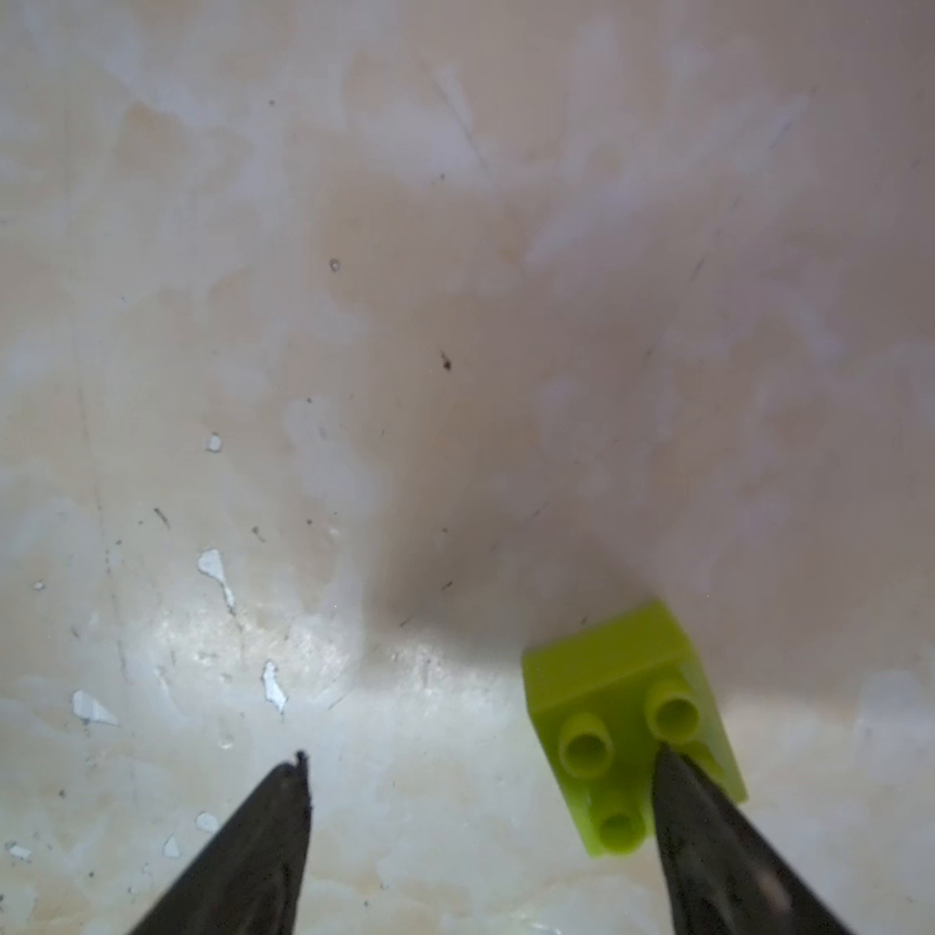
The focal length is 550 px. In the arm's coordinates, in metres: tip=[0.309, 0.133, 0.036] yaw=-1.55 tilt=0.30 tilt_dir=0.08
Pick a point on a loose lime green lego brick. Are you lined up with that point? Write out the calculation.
Loose lime green lego brick: at (633, 726)
Where the gripper would land: (486, 707)
Offset right in the picture ≈ 0.027 m
Offset up in the picture ≈ 0.007 m (measured parallel to the ground, though from here the point appears below the landing spot)
Picture right, in the arm's axes = (cos(yaw), sin(yaw)) = (cos(-1.55), sin(-1.55)) = (0.021, -1.000)
Picture up, in the arm's axes = (-sin(yaw), cos(yaw)) = (1.000, 0.021)
Move = offset right · picture right + offset up · picture up = 0.027 · (0.021, -1.000) + 0.007 · (1.000, 0.021) = (0.008, -0.027) m
Goal = tip + move = (0.309, 0.133) + (0.008, -0.027) = (0.317, 0.106) m
Length of the move = √(0.008² + (-0.027)²) = 0.028 m
Lined up (within 0.02 m)? 0.028 ≥ 0.02, so no
